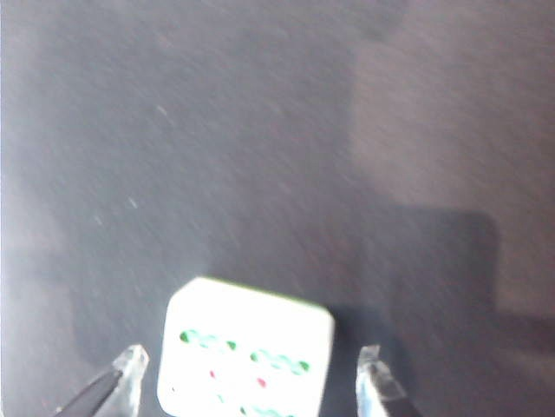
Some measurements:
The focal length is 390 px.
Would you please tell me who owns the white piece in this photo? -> The photo can't show that.
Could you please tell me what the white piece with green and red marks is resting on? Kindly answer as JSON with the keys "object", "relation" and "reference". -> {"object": "white piece with green and red marks", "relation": "on", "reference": "dark surface"}
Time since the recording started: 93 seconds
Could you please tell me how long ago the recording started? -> 93 seconds
what's the forward distance to the spot near (246, 352) from the fingertips along the tool axis
(Unit: inches) -> 0.4 inches along the approach axis.
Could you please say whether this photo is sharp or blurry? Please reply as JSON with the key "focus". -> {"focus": "blurry"}
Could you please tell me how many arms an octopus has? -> An octopus has eight arms.
